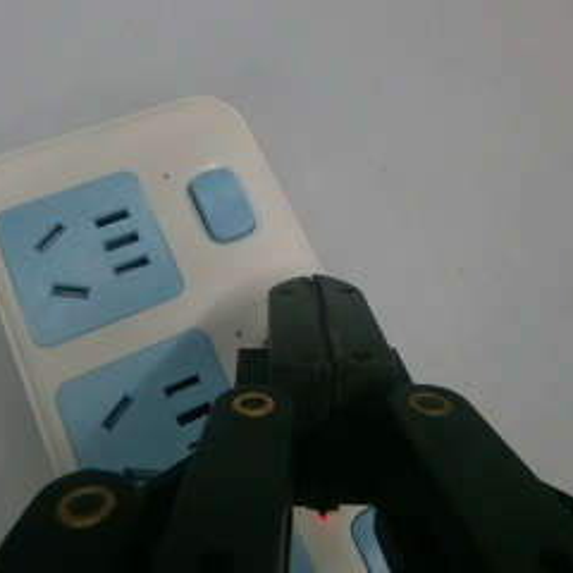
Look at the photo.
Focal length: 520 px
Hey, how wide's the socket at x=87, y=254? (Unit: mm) 35 millimeters
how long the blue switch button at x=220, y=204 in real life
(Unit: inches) 0.7 inches
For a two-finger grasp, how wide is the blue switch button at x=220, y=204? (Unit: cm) 1.2 centimeters
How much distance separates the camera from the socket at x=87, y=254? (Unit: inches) 4.6 inches
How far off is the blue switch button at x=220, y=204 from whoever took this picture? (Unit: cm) 12.5 centimeters
